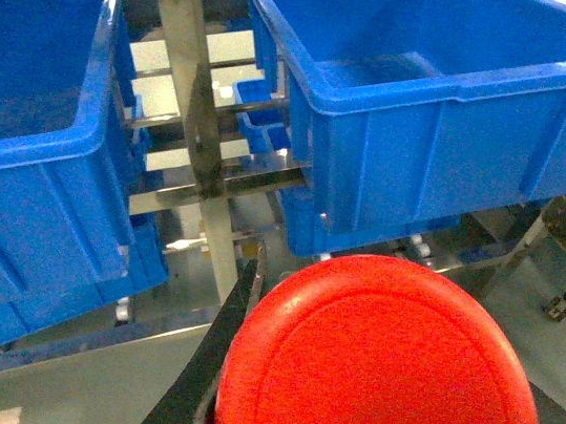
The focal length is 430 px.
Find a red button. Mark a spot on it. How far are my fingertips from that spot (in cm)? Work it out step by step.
Where the fingertips would meet: pixel (325, 275), depth ≈ 10.0 cm
Red button: pixel (380, 346), depth ≈ 6.1 cm
Ahead = object depth − fingertip depth = 6.1 − 10.0 = -3.9 cm
Right of the fingertips ≈ 0.5 cm
Down from the fingertips ≈ 0.2 cm
Total distance = √(ahead² + right² + down²) = √((-3.9)² + 0.5² + 0.2²) = 3.9 cm
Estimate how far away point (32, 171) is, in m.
0.298
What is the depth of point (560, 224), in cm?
97.3
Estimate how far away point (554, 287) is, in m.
1.199
